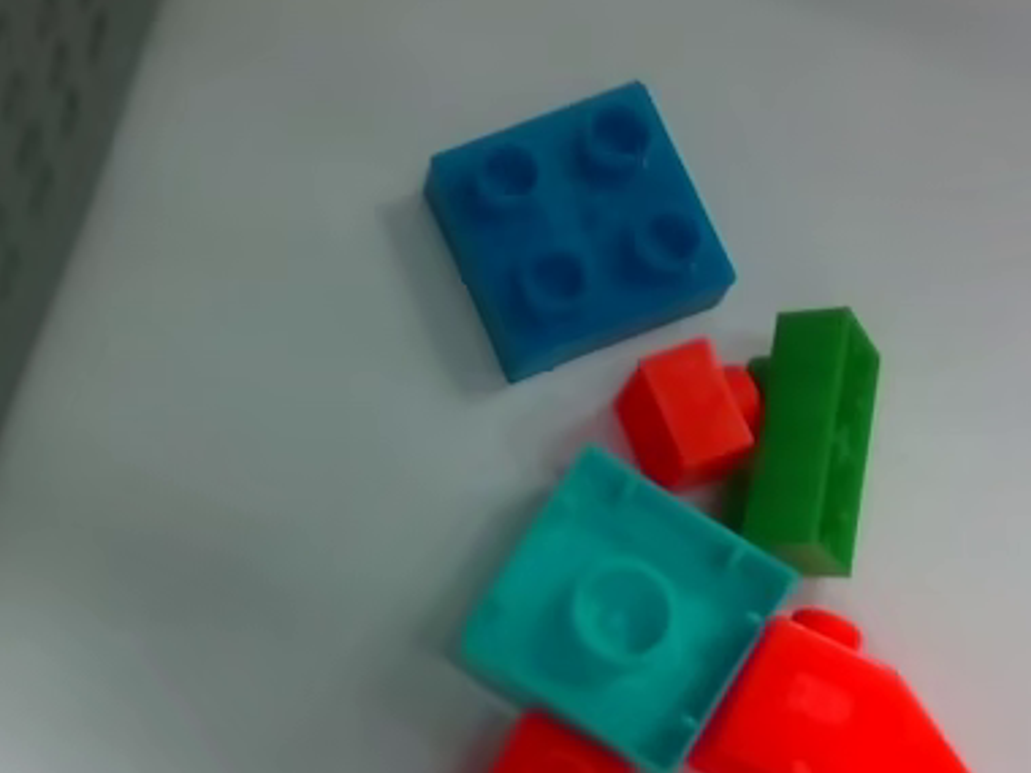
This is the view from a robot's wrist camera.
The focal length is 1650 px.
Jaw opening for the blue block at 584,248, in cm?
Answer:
3.2 cm.
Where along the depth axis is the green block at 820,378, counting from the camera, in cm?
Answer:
20.7 cm.
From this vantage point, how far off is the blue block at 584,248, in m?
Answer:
0.214 m.
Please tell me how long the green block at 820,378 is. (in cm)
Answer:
3.2 cm.
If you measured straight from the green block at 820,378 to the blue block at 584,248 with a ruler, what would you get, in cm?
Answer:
3.4 cm.
